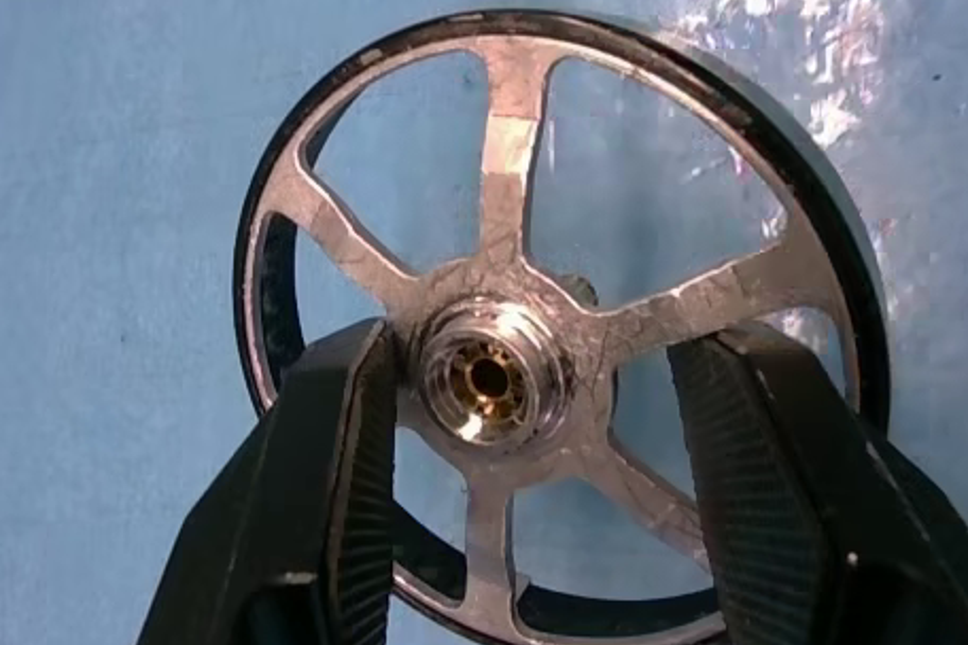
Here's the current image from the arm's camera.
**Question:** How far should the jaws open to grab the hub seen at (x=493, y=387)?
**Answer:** ~1.7 centimeters

